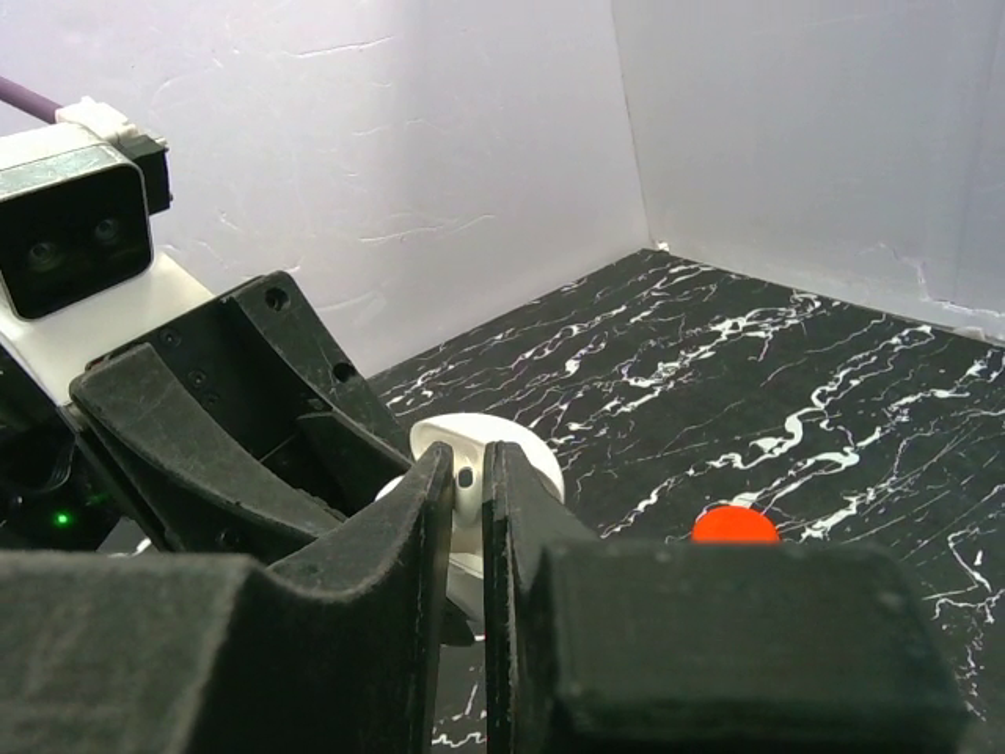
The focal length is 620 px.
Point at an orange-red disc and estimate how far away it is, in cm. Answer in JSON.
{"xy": [730, 522], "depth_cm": 36.4}
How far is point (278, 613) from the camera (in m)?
0.034
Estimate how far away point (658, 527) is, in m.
0.403
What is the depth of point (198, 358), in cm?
18.9
